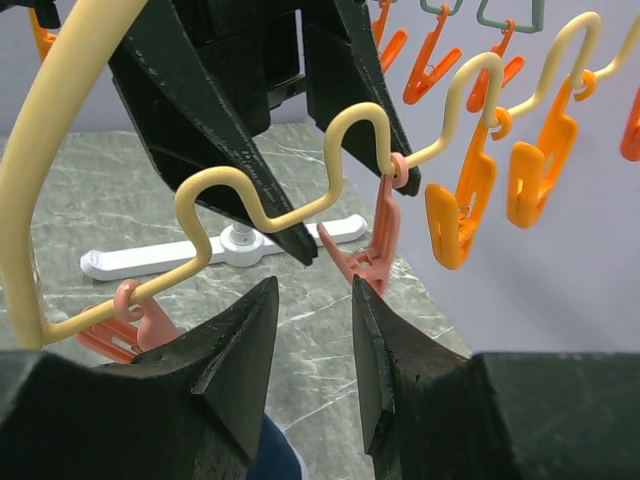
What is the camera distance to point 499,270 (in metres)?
0.439

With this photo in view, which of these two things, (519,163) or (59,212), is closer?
(519,163)

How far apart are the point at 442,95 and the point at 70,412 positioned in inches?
20.80

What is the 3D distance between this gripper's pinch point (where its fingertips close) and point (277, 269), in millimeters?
384

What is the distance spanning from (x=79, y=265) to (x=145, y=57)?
0.445 meters

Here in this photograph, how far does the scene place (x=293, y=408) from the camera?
0.397 metres

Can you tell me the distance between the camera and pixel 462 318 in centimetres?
49.6

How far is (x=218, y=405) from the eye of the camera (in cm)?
7.4

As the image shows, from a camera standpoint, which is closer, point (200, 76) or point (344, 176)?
point (200, 76)

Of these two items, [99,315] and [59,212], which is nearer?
[99,315]

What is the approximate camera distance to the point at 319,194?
665 mm

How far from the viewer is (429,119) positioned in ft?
1.701

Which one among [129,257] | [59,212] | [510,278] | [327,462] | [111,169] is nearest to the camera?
[327,462]

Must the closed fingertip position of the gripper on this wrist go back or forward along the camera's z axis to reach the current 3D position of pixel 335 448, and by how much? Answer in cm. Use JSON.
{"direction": "forward", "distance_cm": 22.6}

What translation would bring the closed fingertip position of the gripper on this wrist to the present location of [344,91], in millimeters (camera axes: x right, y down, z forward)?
(12, -80, 17)

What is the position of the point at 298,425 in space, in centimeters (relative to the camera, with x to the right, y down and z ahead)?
(-2.9, 18.5, 38.5)

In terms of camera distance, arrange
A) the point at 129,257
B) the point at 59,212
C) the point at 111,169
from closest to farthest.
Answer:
the point at 129,257, the point at 59,212, the point at 111,169

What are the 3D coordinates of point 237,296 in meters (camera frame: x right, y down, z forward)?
(-0.111, 0.072, 0.485)

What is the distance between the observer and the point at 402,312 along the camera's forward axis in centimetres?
51.3

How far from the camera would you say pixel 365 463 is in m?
0.371

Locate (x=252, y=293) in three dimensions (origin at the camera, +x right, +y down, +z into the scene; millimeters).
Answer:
(-24, 18, 126)

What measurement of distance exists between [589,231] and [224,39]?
0.341 meters

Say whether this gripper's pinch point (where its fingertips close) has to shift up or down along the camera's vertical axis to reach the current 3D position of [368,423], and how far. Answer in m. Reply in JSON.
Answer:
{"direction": "down", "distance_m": 0.026}

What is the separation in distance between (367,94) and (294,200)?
492 mm

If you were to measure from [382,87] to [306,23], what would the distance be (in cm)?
4.4

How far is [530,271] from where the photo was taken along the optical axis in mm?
403

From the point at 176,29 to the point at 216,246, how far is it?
0.411 m
